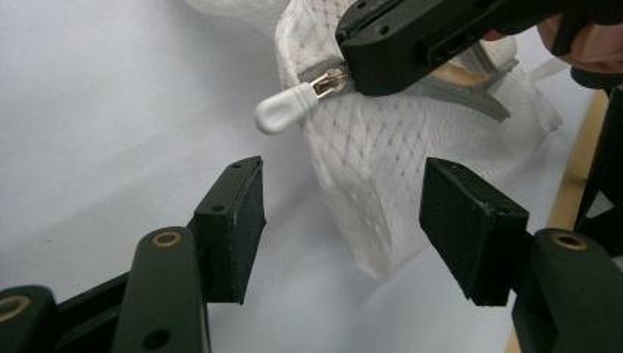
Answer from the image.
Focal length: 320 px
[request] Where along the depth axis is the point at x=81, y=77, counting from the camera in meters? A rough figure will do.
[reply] 0.14 metres
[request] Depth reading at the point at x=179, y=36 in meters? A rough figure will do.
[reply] 0.17 metres
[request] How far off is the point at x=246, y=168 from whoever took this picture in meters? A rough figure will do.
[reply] 0.10 metres
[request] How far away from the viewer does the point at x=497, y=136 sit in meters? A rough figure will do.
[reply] 0.22 metres
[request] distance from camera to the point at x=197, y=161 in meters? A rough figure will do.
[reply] 0.15 metres
